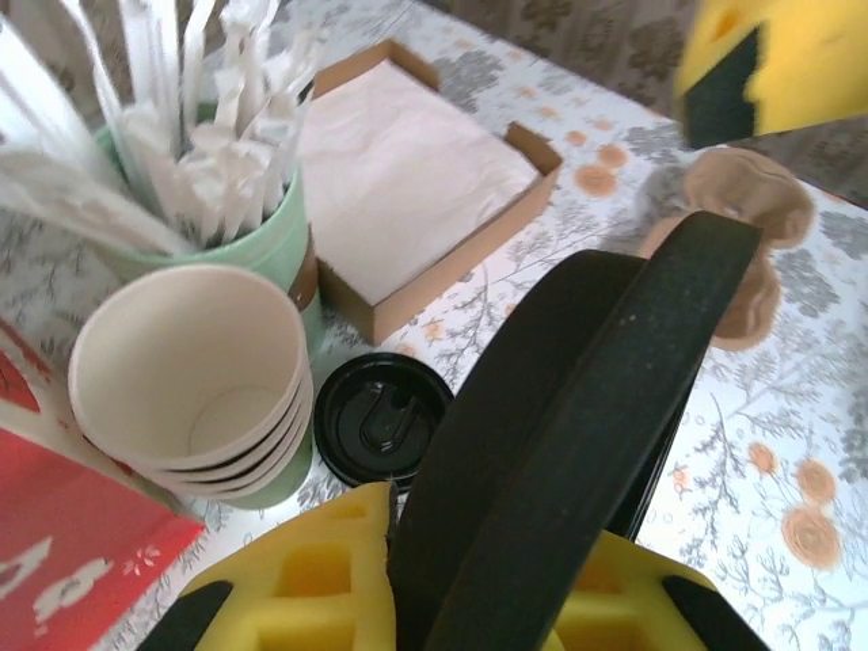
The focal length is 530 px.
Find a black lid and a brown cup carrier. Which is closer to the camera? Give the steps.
Black lid: at (381, 406), depth: about 34.7 cm
Brown cup carrier: at (737, 183), depth: about 47.0 cm
Compare the depths: 34.7 < 47.0
Closer: black lid
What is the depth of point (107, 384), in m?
0.214
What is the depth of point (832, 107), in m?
0.104
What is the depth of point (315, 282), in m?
0.331
